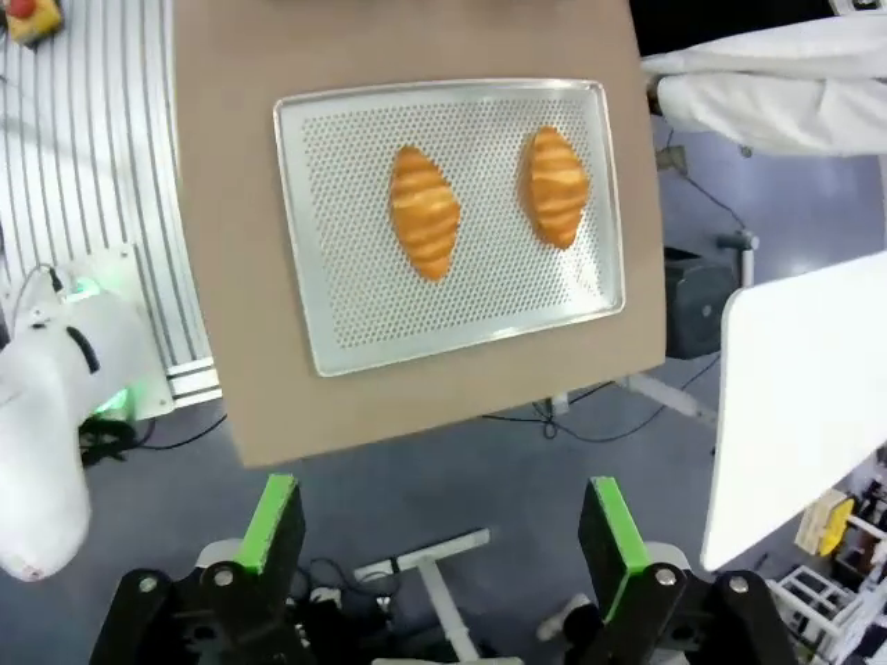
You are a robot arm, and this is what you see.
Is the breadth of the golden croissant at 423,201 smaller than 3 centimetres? no
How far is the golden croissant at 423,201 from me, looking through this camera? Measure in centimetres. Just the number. 50.4
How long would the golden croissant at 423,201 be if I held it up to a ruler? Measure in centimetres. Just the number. 13.1
